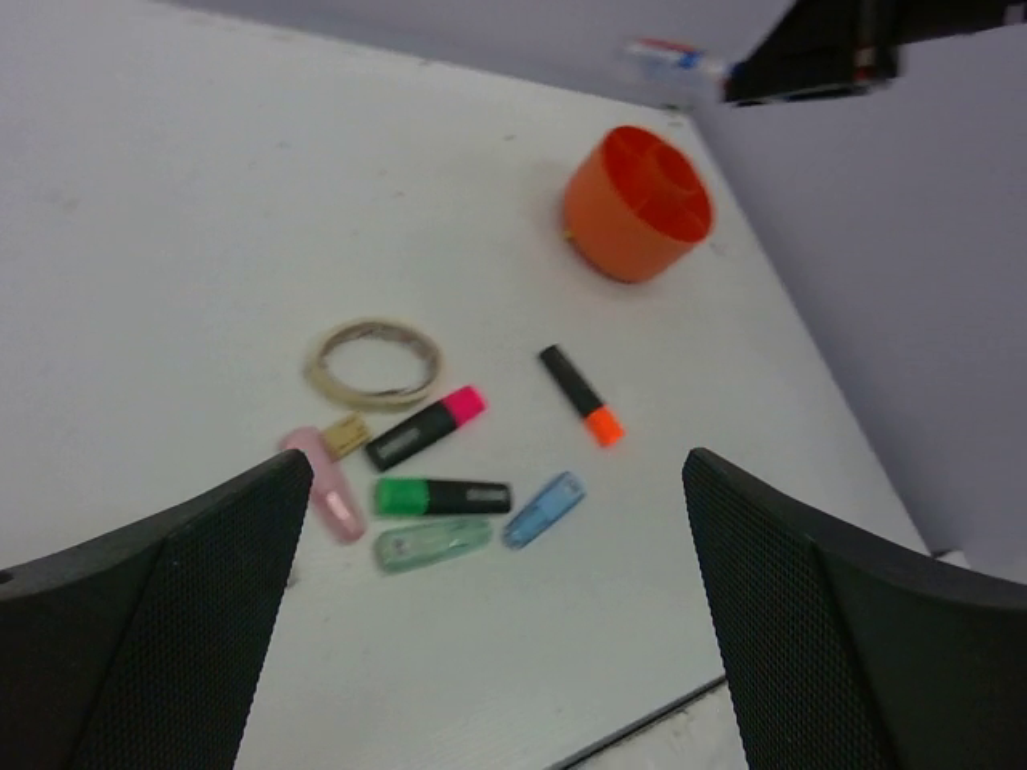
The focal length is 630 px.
**Given the round orange tub and the pink eraser at 332,498, return the one closer to the camera.**
pink eraser

**Let me check the distance from the round orange tub at 636,199 to the pink eraser at 332,498. Answer in metres. Number only.**
0.413

**teleop here, will the round orange tub fit between the pads at 0.2 m open? Write 1 for yes and 0 for no.**
1

